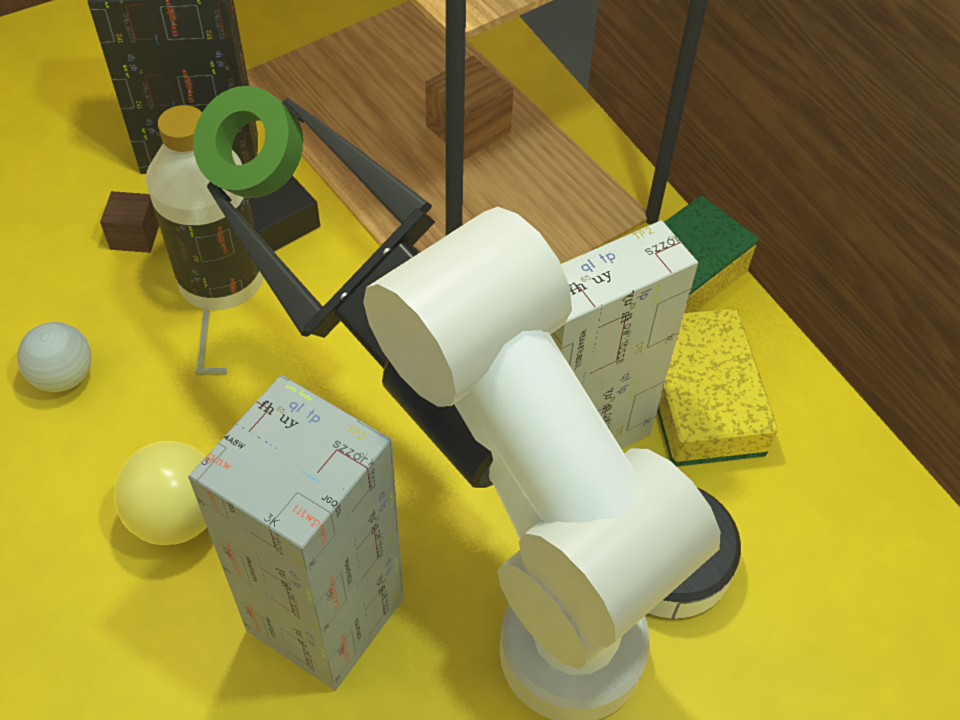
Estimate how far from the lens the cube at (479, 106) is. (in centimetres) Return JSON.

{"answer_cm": 92.3}

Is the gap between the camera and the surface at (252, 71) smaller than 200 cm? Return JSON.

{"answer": true}

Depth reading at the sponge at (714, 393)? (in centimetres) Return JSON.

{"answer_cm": 79.4}

